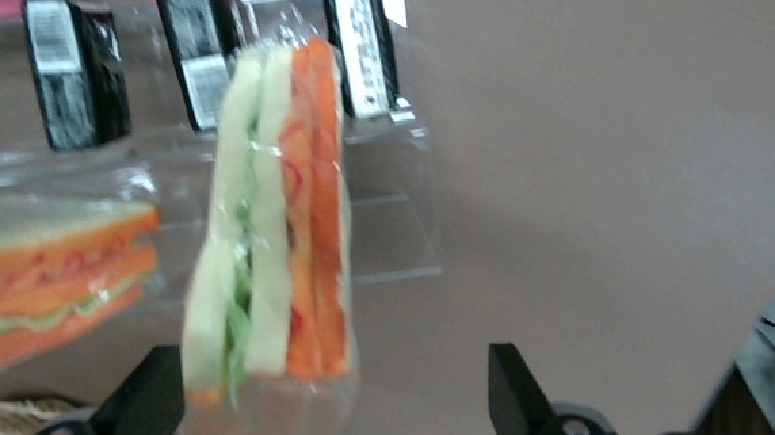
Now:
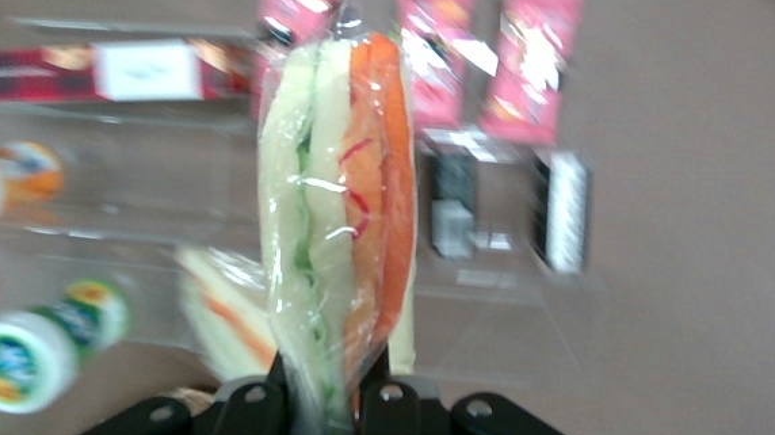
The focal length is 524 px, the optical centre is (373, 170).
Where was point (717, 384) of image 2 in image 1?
[619, 245]
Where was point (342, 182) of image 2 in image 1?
moved
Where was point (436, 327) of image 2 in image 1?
hidden
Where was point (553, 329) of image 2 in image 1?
[424, 224]
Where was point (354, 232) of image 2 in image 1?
moved
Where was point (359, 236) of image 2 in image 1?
moved
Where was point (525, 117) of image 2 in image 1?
out of view
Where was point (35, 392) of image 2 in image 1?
out of view
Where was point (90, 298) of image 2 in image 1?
out of view
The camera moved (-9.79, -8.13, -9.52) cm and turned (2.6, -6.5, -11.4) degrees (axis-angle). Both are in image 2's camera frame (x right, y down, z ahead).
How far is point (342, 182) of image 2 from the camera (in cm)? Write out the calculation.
Match in image 1: it moved, so can't triangulate
Depth by eye ≈ 12.6 cm
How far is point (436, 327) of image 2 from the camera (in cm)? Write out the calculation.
Match in image 1: hidden, so can't triangulate
Depth by eye ≈ 51.0 cm
